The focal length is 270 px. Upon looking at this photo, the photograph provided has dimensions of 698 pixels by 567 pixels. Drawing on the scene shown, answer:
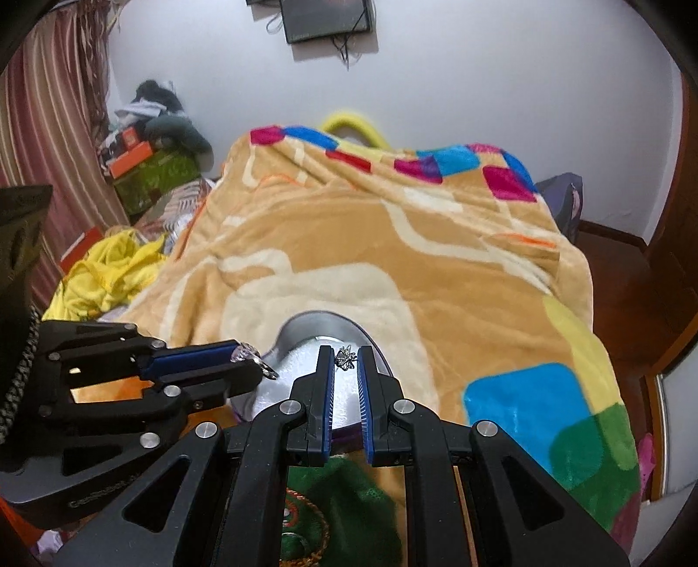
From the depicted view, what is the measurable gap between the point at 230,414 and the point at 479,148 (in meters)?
0.696

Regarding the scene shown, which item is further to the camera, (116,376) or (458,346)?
(458,346)

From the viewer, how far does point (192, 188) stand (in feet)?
3.060

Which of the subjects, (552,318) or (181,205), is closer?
(552,318)

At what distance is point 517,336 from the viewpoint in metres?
0.177

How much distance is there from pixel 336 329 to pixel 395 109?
49.70 inches

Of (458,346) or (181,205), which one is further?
(181,205)

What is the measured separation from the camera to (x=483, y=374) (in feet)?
0.545

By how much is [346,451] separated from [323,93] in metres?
1.419

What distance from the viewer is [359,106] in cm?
109.4

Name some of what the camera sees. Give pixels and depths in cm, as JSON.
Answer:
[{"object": "small silver flower-shaped pendant", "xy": [344, 357], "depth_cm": 17.8}]

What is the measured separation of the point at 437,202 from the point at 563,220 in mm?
909

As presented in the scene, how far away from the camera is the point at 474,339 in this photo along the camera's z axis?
0.187 metres

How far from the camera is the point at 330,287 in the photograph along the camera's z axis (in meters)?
0.247

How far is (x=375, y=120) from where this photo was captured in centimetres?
112.7

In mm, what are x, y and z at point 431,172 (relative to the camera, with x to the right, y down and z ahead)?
(215, -273, 566)

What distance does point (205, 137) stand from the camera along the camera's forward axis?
1375 millimetres

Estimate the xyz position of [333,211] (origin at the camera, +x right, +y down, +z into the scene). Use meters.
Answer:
(-0.007, -0.088, 0.300)
